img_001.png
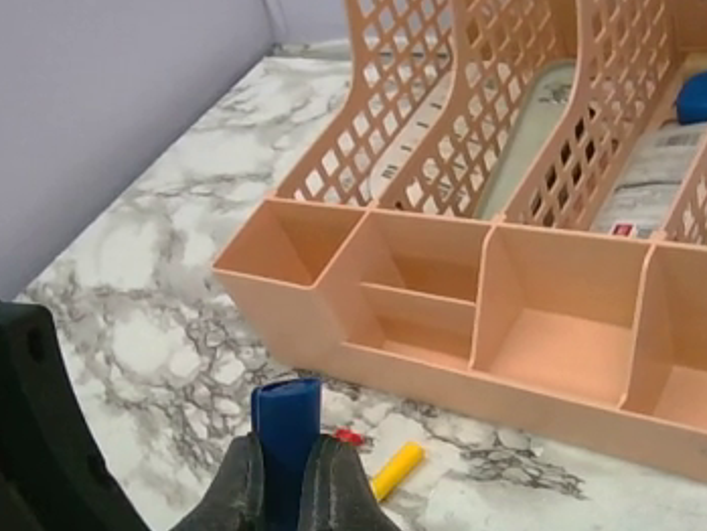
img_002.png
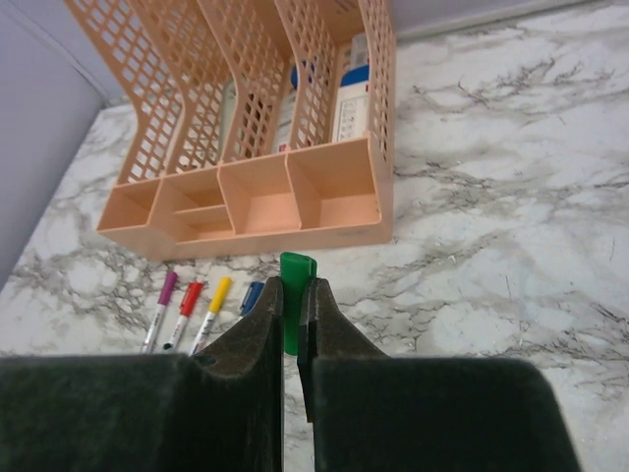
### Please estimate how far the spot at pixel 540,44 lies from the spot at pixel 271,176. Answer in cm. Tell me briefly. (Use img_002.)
33.0 cm

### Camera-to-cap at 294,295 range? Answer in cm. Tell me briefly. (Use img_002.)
13.2 cm from the camera.

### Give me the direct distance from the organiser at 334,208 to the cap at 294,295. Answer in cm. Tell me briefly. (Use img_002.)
Around 30.1 cm.

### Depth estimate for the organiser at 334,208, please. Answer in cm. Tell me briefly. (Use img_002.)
About 42.8 cm from the camera.

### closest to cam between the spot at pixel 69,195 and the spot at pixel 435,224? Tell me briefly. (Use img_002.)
The spot at pixel 435,224 is closest.

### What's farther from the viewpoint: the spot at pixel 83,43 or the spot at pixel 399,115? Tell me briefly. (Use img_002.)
Probably the spot at pixel 83,43.

